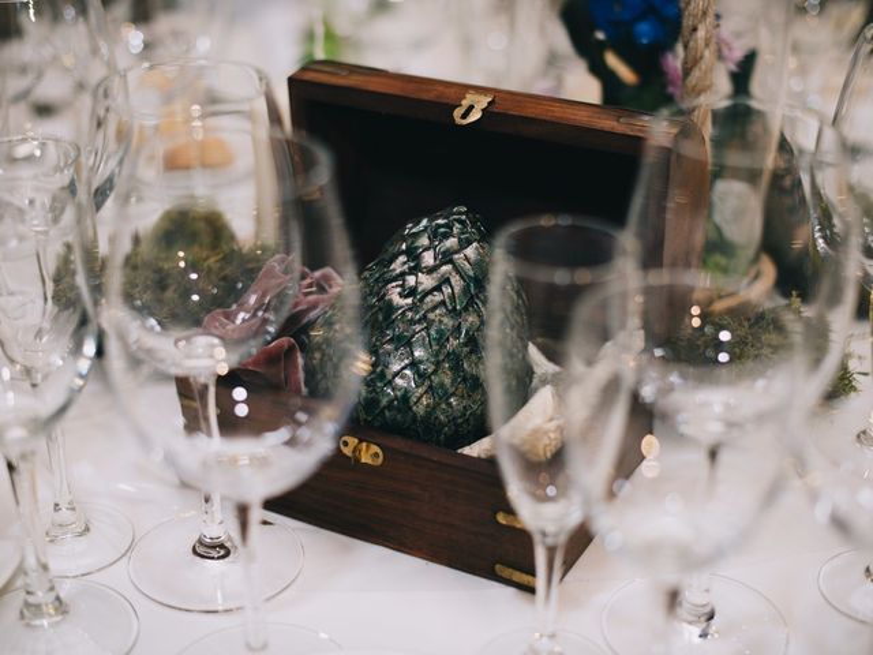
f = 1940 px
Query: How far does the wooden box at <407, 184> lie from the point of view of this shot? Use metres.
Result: Around 0.889 metres.
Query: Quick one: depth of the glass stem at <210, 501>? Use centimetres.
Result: Around 74.7 centimetres.
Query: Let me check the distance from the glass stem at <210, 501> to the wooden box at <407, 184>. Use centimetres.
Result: Around 20.8 centimetres.
